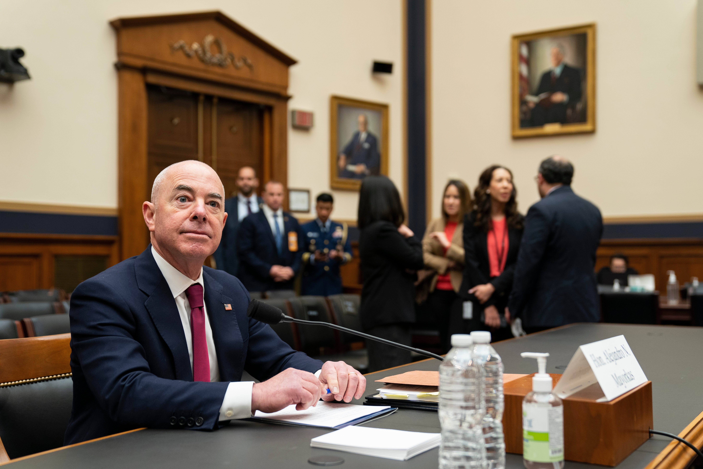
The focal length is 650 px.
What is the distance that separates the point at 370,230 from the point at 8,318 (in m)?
1.94

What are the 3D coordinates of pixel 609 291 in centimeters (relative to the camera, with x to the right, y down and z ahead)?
(210, 47, 529)

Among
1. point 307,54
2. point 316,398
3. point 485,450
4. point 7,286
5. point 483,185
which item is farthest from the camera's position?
point 307,54

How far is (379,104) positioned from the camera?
8.94 m

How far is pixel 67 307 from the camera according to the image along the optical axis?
362 centimetres

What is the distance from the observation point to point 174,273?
1.73m

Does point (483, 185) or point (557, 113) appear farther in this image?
point (557, 113)

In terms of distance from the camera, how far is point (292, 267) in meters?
6.23

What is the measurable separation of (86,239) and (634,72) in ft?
22.2

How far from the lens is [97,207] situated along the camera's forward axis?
6367mm

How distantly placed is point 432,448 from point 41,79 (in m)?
5.89

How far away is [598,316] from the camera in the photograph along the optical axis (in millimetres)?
3605

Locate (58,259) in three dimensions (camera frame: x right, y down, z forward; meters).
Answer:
(-2.77, 0.24, 6.14)

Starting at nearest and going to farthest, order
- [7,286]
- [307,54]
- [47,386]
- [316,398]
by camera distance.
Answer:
[316,398]
[47,386]
[7,286]
[307,54]

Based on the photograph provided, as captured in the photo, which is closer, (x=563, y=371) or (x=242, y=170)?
(x=563, y=371)

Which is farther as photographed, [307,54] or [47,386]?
[307,54]

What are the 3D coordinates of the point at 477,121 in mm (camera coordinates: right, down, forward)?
(1791, -1593, 9188)

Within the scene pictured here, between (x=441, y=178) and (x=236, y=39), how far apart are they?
3593mm

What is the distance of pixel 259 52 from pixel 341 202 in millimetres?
2161

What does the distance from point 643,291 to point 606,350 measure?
468 cm

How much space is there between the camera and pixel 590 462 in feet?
3.67

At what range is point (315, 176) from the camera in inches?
325

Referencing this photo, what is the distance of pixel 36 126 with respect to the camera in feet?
19.4
